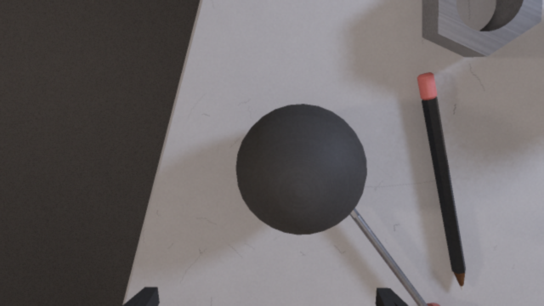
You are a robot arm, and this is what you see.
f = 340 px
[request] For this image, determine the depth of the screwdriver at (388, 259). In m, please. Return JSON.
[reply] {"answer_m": 0.176}
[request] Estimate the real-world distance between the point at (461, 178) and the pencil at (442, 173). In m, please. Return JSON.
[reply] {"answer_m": 0.014}
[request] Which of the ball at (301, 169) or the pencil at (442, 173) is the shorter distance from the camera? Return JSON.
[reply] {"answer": "ball"}
